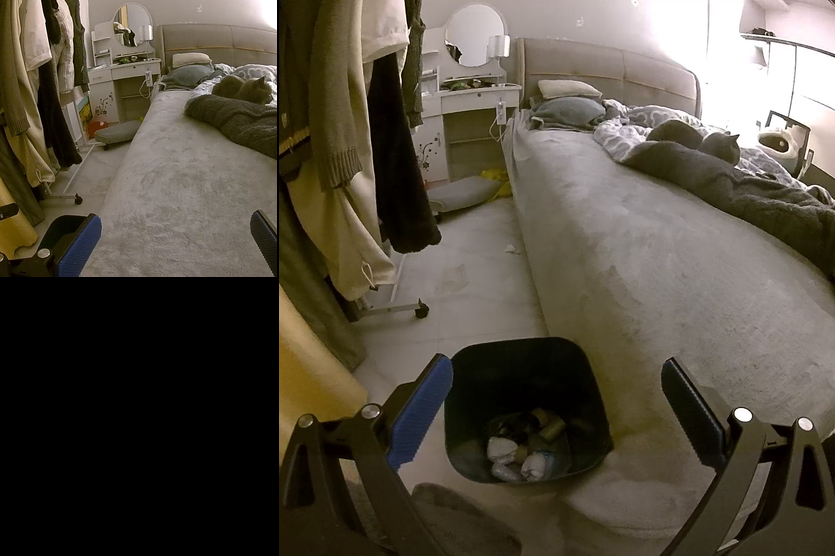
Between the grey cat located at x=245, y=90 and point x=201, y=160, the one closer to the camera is point x=201, y=160.
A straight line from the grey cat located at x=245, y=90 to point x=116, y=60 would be 1.681 metres long.
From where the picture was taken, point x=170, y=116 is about 0.753 metres away.
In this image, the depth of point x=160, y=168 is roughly 0.413 metres.
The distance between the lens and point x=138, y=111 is 2.006 metres.
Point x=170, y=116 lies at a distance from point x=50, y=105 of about 0.518 metres.
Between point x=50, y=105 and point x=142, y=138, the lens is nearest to point x=142, y=138.
